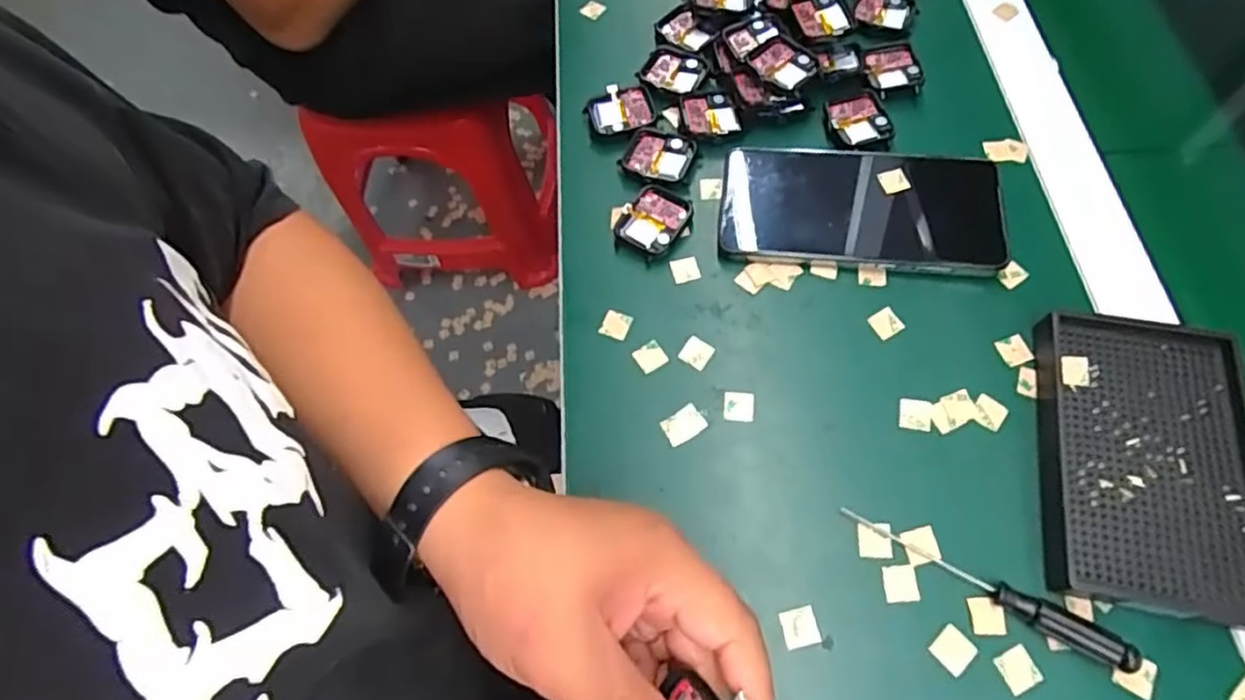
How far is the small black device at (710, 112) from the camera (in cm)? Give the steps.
Edges: (679, 115), (739, 116)
Physical span parallel to the image plane ≈ 4.0 cm
Apparent span = sqrt((739 - 679)^2 + (116 - 115)^2) = 60 px
Focal length ≈ 680 px
Depth = focal length * physical span / apparent span = 680 * 4.0 / 60 = 45.3 cm
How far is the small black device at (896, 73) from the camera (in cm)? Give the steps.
Edges: (862, 70), (922, 70)
Physical span parallel to the image plane ≈ 4.1 cm
Apparent span = 922 - 862 = 60 px
Depth = focal length * physical span / apparent span = 680 * 4.1 / 60 = 46.5 cm
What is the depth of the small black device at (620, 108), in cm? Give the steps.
Edges: (585, 112), (654, 112)
Physical span parallel to the image plane ≈ 4.6 cm
Apparent span = 654 - 585 = 69 px
Depth = focal length * physical span / apparent span = 680 * 4.6 / 69 = 45.3 cm
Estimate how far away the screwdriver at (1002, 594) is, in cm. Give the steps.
Edges: (842, 514), (1142, 666)
Physical span parallel to the image plane ≈ 15.5 cm
Apparent span = sqrt((1142 - 842)^2 + (666 - 514)^2) = 336 px
Depth = focal length * physical span / apparent span = 680 * 15.5 / 336 = 31.4 cm
